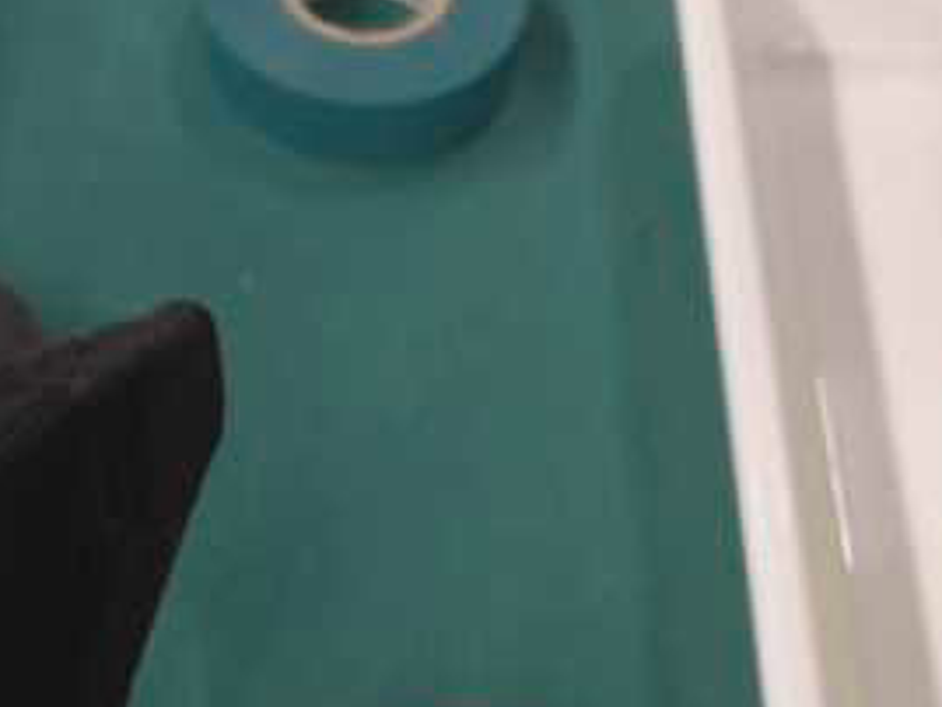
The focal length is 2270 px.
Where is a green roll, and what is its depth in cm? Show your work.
Position in the image: (365, 12)
Edges: (208, 15), (527, 15)
Span in the image = 527 - 208 = 319 px
Actual span ~ 6.6 cm
Depth = focal length * actual span / span in the image = 2270 * 6.6 / 319 = 47.0 cm
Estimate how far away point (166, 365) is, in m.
0.142
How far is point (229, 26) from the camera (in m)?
0.463
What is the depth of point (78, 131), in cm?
46.4
